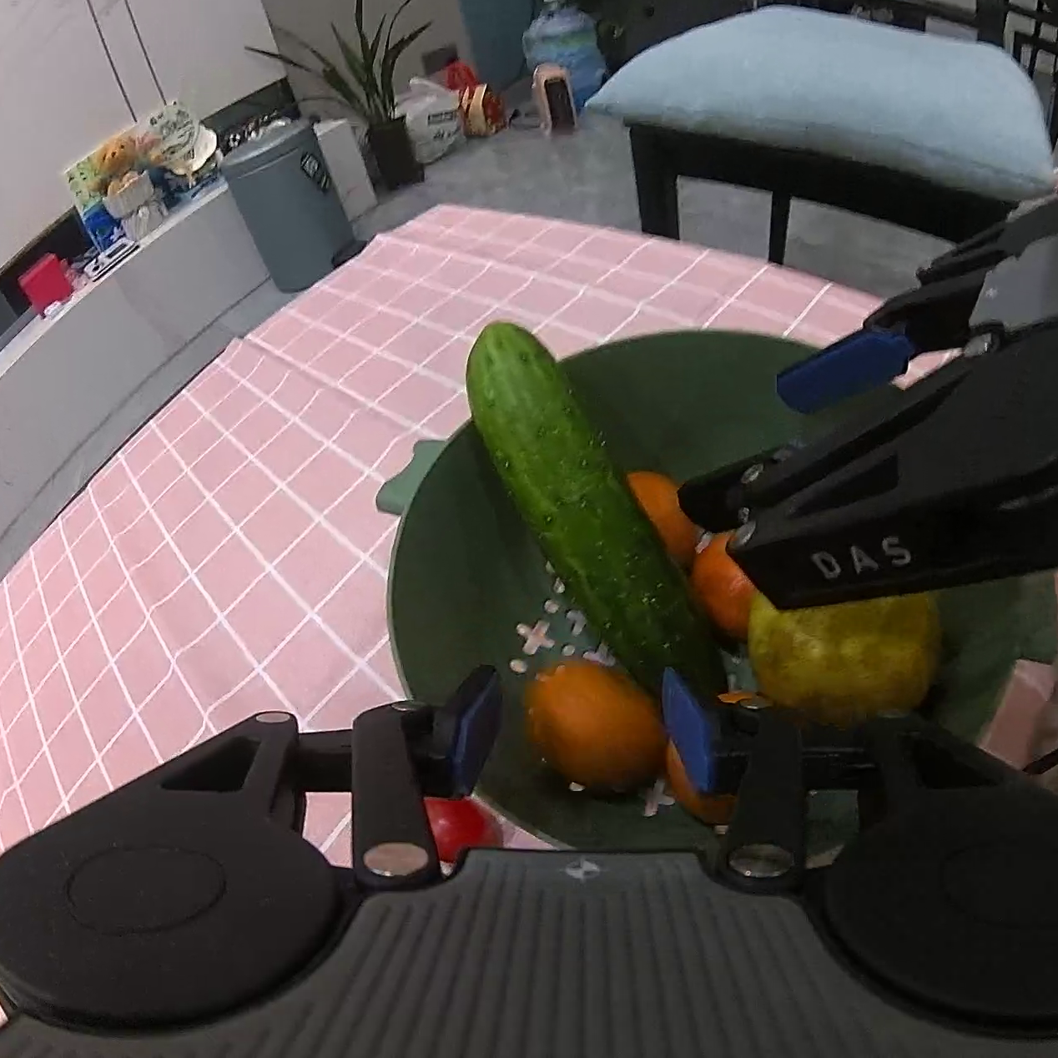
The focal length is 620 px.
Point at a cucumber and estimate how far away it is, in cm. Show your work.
Location: (561, 480)
Edge pixels: (541, 546), (631, 493)
Apparent size = sqrt((631 - 541)**2 + (546 - 493)**2) = 104 px
True size ~ 3.3 cm
Depth = focal length * true size / apparent size = 620 * 3.3 / 104 = 19.7 cm
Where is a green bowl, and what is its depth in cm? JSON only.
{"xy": [682, 404], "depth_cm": 25.3}
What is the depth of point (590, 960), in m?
0.044
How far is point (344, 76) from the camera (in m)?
1.416
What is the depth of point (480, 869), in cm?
5.6
